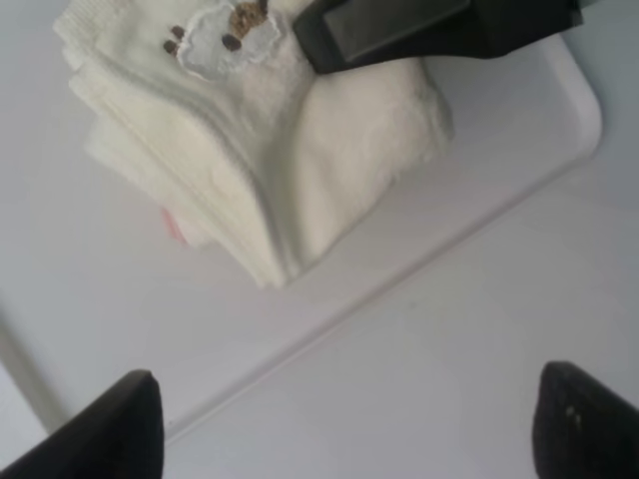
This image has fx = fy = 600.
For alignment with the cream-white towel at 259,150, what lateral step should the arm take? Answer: Probably 3.2 cm to the left.
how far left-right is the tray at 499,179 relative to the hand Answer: Roughly 10.6 cm to the right.
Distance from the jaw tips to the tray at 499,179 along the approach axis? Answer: Roughly 25.8 cm ahead of the tips.
